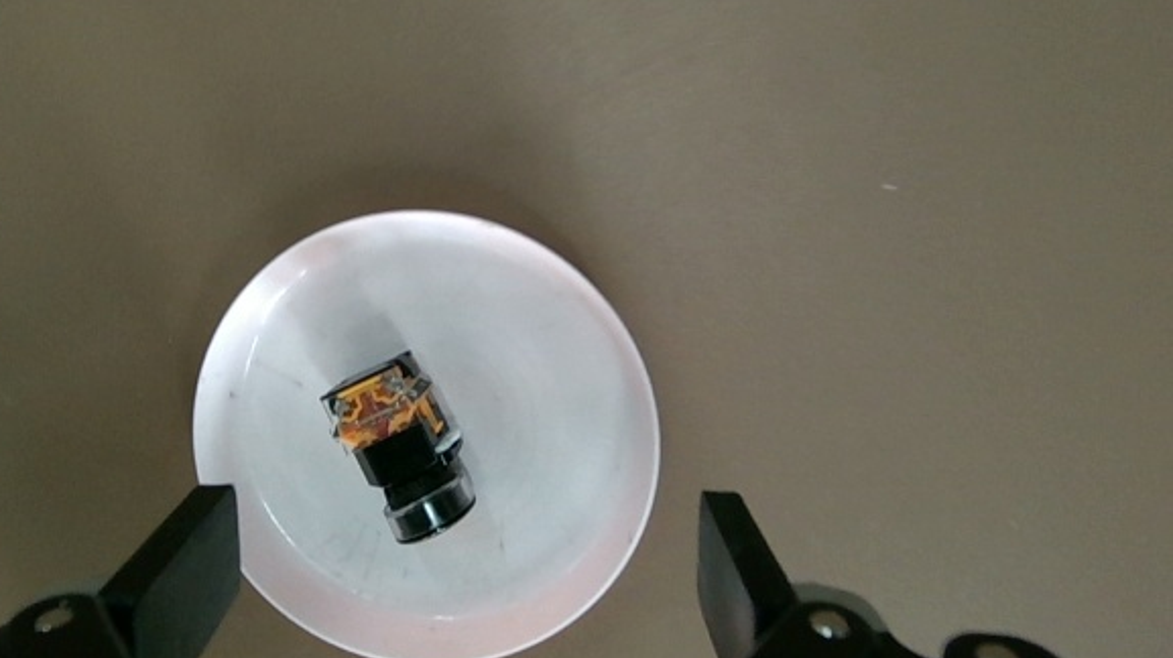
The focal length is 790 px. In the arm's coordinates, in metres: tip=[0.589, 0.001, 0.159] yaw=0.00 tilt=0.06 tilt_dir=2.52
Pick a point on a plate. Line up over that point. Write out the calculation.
Plate: at (529, 354)
Going straight down, the gripper lands at: (516, 345)
Error right in the picture ≈ 0.006 m
Error up in the picture ≈ -0.004 m
Picture right, in the arm's axes = (cos(yaw), sin(yaw)) = (cos(0.00), sin(0.00)) = (1.000, 0.000)
Picture up, in the arm's axes = (-sin(yaw), cos(yaw)) = (0.000, 1.000)
Move = error right × picture right + error up × picture up = 0.006 × (1.000, 0.000) + (-0.004) × (0.000, 1.000) = (0.006, -0.004) m
Target = tip + move = (0.589, 0.001) + (0.006, -0.004) = (0.595, -0.003) m
Distance to move = √(0.006² + (-0.004)²) = 0.007 m
Lined up to begin with (within 0.02 m)? 0.007 < 0.02, so yes
